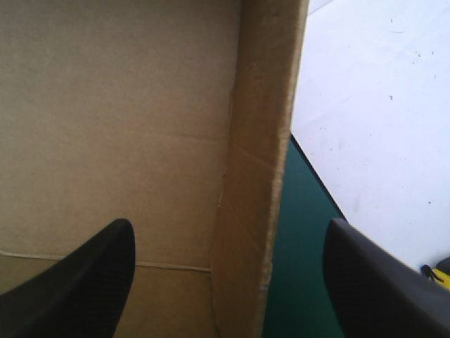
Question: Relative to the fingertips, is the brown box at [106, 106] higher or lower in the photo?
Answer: higher

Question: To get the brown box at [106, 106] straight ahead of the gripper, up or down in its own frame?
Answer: up

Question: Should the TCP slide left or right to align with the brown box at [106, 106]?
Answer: left

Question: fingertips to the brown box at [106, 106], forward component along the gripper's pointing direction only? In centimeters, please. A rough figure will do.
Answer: roughly 9cm

